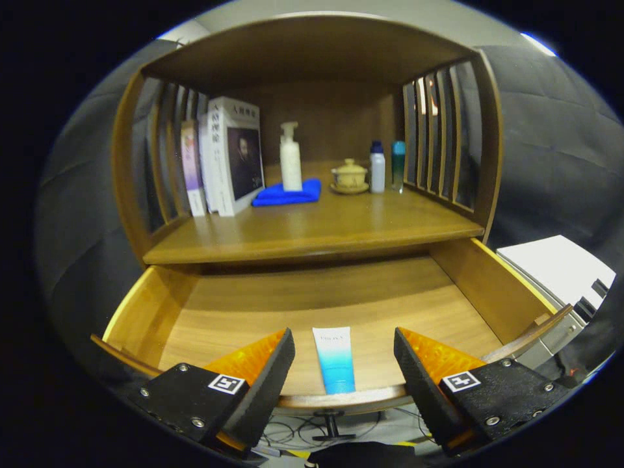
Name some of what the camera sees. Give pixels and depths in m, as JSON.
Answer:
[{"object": "drawer", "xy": [492, 286], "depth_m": 0.207}, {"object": "pump bottle", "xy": [290, 158], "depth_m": 0.433}, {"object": "lidded cup", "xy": [350, 175], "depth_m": 0.438}, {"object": "tube", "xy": [335, 359], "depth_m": 0.208}, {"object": "countertop", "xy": [323, 231], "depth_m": 0.292}, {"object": "cloth", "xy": [283, 197], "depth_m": 0.426}]

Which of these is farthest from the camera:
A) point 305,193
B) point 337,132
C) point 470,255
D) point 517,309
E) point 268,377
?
point 337,132

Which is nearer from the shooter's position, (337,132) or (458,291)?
(458,291)

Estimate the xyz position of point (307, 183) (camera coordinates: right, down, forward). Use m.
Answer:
(-0.015, -0.147, 0.531)

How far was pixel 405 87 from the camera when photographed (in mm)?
406

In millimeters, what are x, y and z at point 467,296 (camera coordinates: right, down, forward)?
(249, 115, 264)

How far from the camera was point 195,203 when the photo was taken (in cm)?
40.4

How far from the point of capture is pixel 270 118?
47.3 cm

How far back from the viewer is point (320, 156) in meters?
0.53

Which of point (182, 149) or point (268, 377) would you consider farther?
point (182, 149)

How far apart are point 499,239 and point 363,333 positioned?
1.09 m

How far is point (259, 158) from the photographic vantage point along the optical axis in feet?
1.59

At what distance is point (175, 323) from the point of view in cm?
27.6

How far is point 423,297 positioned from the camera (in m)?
0.29

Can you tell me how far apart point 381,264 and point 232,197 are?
0.32 m

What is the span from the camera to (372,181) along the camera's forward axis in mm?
456

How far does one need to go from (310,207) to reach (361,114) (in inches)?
13.67

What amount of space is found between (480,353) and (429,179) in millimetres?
415
